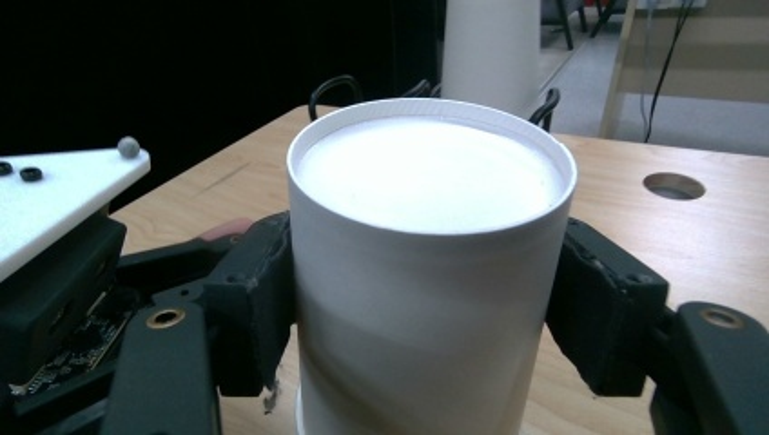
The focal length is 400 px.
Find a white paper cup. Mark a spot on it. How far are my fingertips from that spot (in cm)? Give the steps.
Where the fingertips would meet: at (414, 240), depth ≈ 11.2 cm
White paper cup: at (434, 182), depth ≈ 7.7 cm
Ahead = object depth - fingertip depth = 7.7 - 11.2 = -3.5 cm
Right of the fingertips ≈ 0.1 cm
Down from the fingertips ≈ -1.3 cm
Total distance = sqrt(ahead^2 + right^2 + down^2) = sqrt((-3.5)^2 + 0.1^2 + (-1.3)^2) = 3.7 cm
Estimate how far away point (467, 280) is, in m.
0.062
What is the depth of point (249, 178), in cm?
49.5
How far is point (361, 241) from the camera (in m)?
0.061
